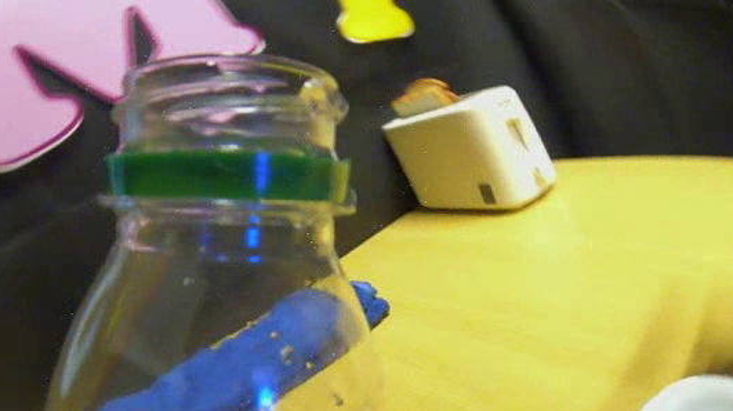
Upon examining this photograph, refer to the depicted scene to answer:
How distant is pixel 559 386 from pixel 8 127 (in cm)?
51.7

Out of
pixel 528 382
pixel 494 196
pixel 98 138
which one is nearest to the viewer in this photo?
pixel 528 382

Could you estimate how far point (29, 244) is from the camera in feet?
1.093

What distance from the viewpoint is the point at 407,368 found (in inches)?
12.75

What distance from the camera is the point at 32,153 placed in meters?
0.337

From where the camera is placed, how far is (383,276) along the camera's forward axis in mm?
508

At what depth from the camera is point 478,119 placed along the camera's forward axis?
1.725 ft

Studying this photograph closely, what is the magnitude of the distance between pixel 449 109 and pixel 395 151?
12.8cm

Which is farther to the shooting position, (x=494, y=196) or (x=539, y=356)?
(x=494, y=196)

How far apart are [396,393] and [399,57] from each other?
0.504 m

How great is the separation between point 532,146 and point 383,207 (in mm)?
240

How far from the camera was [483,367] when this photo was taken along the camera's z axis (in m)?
0.296

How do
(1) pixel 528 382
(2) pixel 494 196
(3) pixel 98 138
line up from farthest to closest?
(2) pixel 494 196, (3) pixel 98 138, (1) pixel 528 382

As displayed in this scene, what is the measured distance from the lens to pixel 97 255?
0.379 metres

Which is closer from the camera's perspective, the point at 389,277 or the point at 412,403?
the point at 412,403

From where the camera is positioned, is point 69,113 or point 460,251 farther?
point 460,251

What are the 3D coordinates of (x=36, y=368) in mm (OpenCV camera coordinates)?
(-332, 179, 326)

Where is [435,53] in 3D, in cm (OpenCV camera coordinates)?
(11.9, -25.5, 61.4)

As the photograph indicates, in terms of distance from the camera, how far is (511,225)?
0.540 metres

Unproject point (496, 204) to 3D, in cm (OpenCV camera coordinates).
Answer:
(17.4, -1.1, 57.6)

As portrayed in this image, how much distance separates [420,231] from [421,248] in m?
0.069

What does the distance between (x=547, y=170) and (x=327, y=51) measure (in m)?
0.331

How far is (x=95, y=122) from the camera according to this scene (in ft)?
1.253
